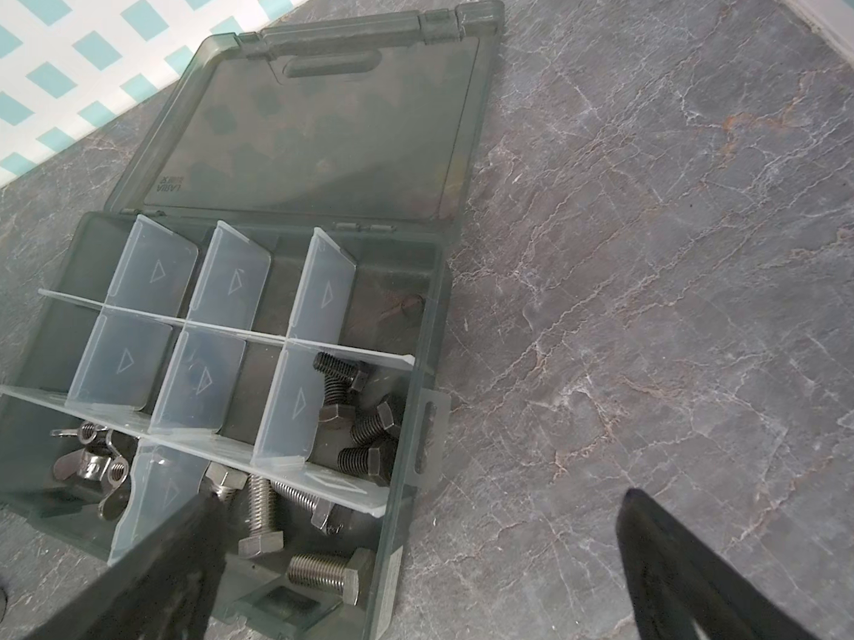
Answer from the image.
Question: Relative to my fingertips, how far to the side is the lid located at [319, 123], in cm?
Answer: left by 8.1 cm

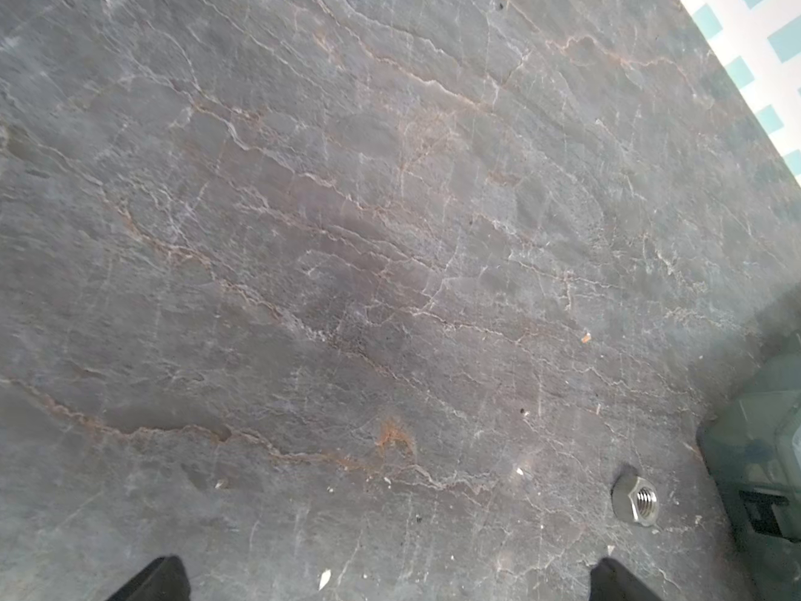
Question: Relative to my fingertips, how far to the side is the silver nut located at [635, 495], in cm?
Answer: right by 14.3 cm

